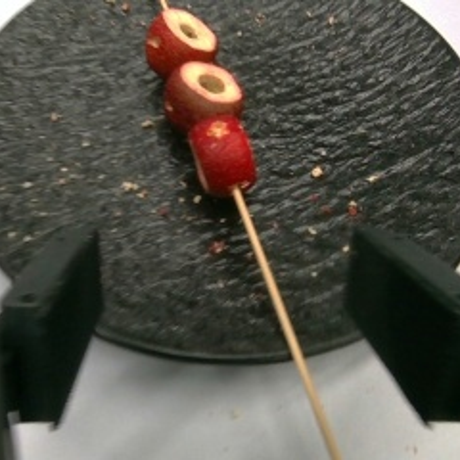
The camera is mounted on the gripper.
From the image, the width of the red cored fruit at (217,137) is estimated at 19 millimetres.
